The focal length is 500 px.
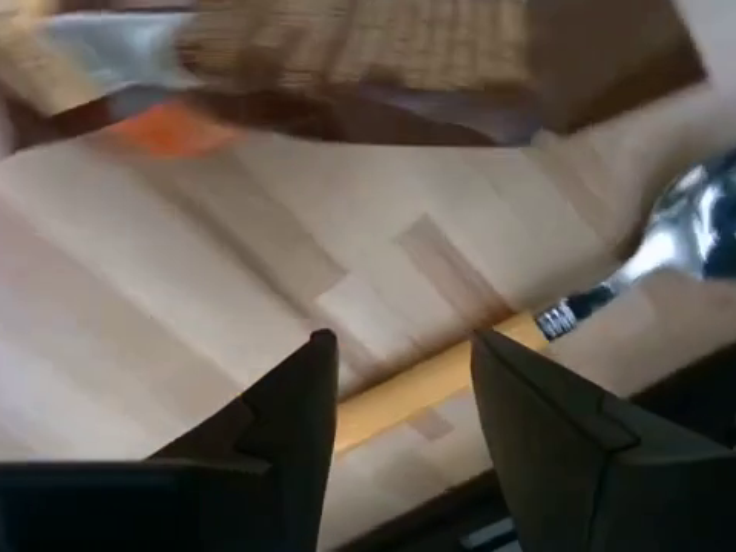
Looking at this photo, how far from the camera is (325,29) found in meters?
0.070

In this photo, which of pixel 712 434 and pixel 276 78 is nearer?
pixel 276 78

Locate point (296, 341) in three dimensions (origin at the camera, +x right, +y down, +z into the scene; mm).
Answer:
(-23, 21, 159)

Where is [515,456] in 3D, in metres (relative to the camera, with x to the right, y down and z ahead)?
(0.027, 0.033, 0.092)

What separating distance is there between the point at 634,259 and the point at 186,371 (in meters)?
0.142

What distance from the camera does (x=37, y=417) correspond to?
0.183 meters

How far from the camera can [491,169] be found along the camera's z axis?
129 mm

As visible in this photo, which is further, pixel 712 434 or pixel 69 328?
pixel 69 328

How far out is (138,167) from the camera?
0.134 meters

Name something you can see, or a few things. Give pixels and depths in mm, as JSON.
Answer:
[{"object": "yellow handle", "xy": [416, 390], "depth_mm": 159}]

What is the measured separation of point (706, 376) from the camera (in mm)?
149

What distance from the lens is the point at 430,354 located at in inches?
6.28

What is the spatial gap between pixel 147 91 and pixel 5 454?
0.600 ft

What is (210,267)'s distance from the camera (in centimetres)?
14.8

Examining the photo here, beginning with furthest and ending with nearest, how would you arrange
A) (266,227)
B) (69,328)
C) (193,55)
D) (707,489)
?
(69,328), (266,227), (193,55), (707,489)

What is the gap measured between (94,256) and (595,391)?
5.44 inches

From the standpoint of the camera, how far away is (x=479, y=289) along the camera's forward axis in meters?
0.147
